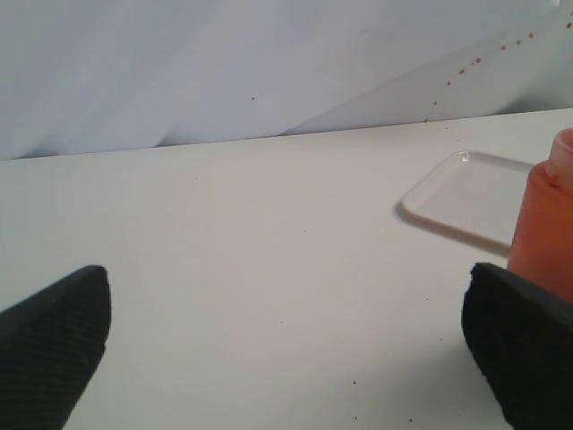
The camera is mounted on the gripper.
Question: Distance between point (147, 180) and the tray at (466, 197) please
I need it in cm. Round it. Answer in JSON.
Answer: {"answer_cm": 42}

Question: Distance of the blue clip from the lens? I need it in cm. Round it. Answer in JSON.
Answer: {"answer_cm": null}

